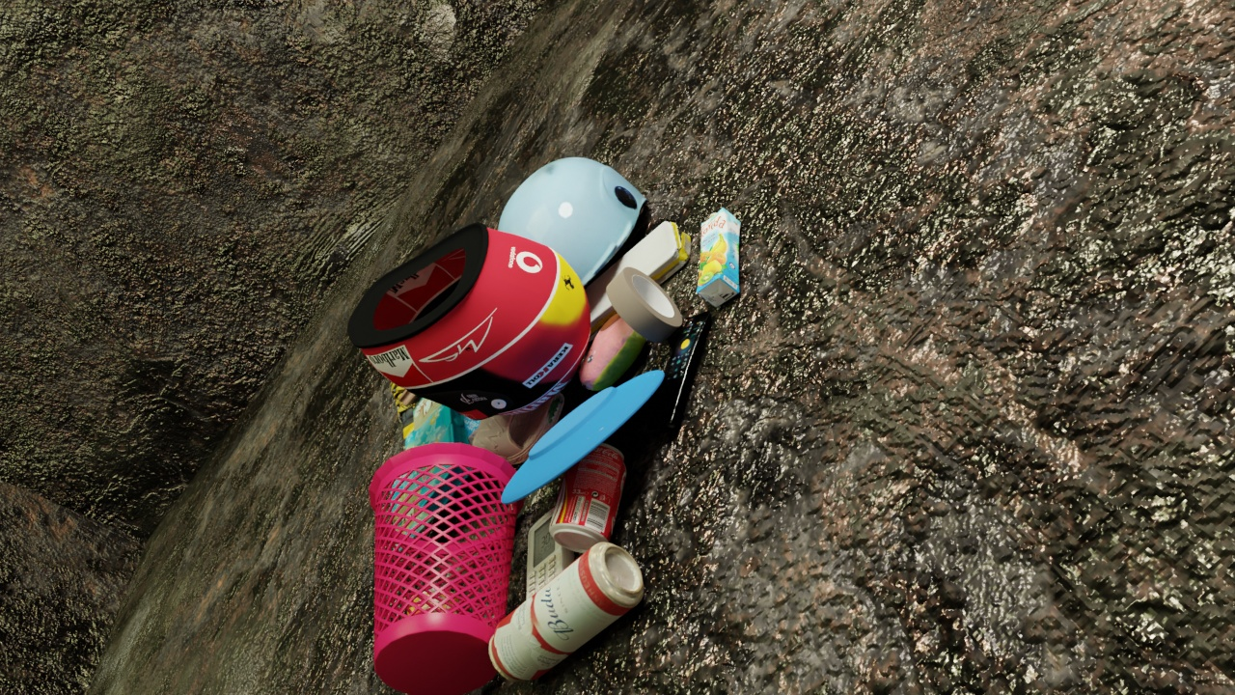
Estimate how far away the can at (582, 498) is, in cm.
92.9
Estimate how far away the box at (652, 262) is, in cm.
116.6
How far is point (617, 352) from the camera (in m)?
1.051
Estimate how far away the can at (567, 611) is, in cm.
84.8
